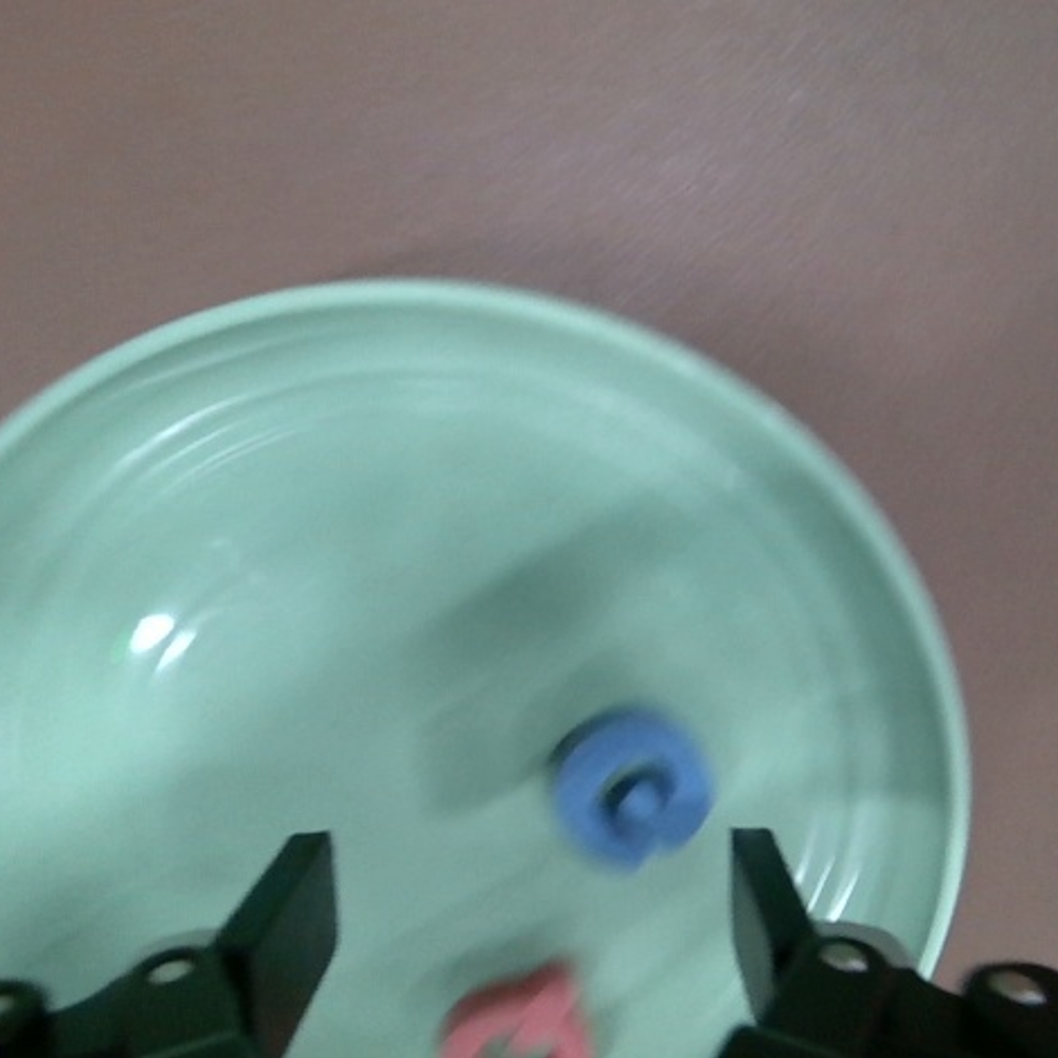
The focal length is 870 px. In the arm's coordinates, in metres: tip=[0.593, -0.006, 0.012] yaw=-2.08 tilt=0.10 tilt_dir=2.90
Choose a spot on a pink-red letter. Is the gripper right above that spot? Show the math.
Pink-red letter: pixel (512, 1027)
Spot straight below the gripper: (532, 820)
Gap right in the picture ≈ -0.006 m
Gap up in the picture ≈ -0.047 m
Picture right, in the arm's axes = (cos(yaw), sin(yaw)) = (cos(-2.08), sin(-2.08)) = (-0.487, -0.873)
Picture up, in the arm's axes = (-sin(yaw), cos(yaw)) = (0.873, -0.487)
Move = gap right · picture right + gap up · picture up = -0.006 · (-0.487, -0.873) + (-0.047) · (0.873, -0.487) = (-0.038, 0.028) m
New position = tip + move = (0.593, -0.006) + (-0.038, 0.028) = (0.555, 0.022) m
Distance to move = √((-0.038)² + 0.028²) = 0.047 m
Lined up (within 0.02 m)? 0.047 ≥ 0.02, so no
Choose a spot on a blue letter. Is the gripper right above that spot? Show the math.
Blue letter: pixel (631, 791)
Spot straight below the gripper: (532, 820)
Gap right in the picture ≈ 0.019 m
Gap up in the picture ≈ 0.008 m
Picture right, in the arm's axes = (cos(yaw), sin(yaw)) = (cos(-2.08), sin(-2.08)) = (-0.487, -0.873)
Picture up, in the arm's axes = (-sin(yaw), cos(yaw)) = (0.873, -0.487)
Move = gap right · picture right + gap up · picture up = 0.019 · (-0.487, -0.873) + 0.008 · (0.873, -0.487) = (-0.002, -0.020) m
New position = tip + move = (0.593, -0.006) + (-0.002, -0.020) = (0.591, -0.026) m
Distance to move = √((-0.002)² + (-0.020)²) = 0.02010 m
Lined up (within 0.02 m)? 0.02010 ≥ 0.02, so no
